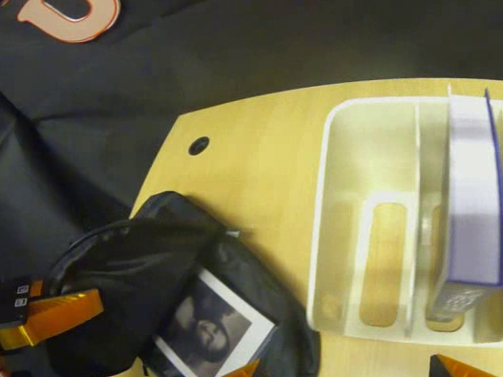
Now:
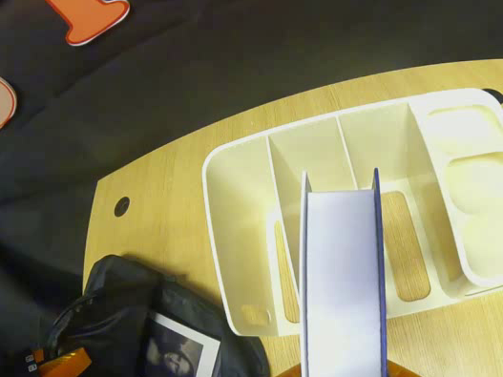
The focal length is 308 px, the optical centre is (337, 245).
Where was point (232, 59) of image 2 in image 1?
[375, 19]
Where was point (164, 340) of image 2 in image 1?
[205, 304]
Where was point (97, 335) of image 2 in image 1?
[121, 276]
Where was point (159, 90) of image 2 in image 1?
[282, 32]
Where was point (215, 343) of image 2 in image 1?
[268, 324]
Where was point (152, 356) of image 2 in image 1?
[183, 318]
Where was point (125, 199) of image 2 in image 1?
[205, 139]
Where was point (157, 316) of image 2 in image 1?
[204, 272]
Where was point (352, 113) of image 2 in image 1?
out of view
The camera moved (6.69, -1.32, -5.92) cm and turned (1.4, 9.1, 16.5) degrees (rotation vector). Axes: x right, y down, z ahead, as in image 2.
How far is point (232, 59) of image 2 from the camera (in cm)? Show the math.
Match in image 1: (375, 19)
Lens distortion: too large to triangulate
Estimated depth ≈ 38.7 cm
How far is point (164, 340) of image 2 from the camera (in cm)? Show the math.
Match in image 1: (205, 304)
Lens distortion: too large to triangulate
Estimated depth ≈ 39.4 cm
